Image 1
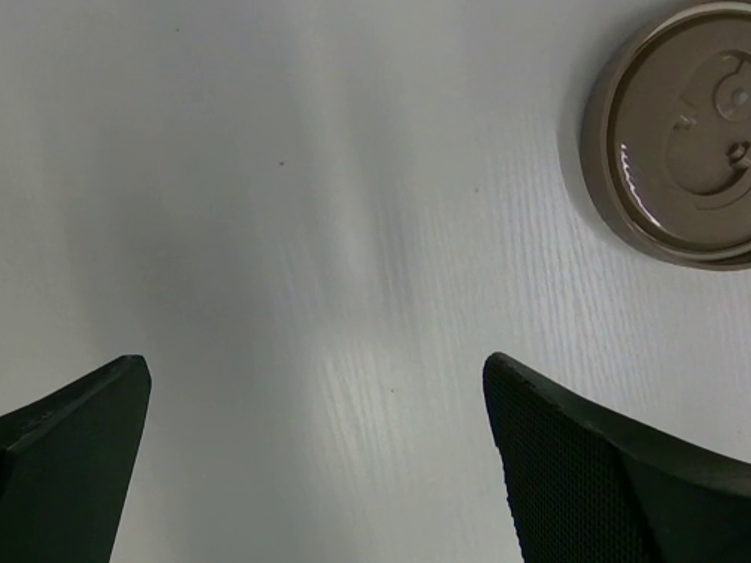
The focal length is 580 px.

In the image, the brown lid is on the right.
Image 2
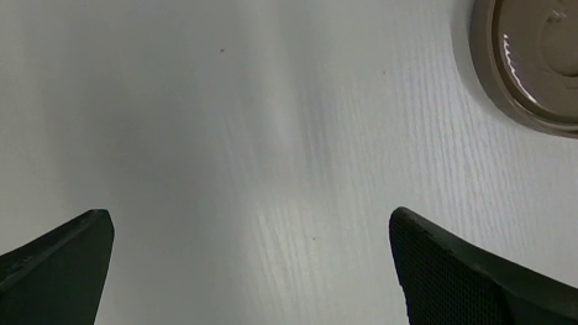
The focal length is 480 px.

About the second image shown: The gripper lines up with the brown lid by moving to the right.
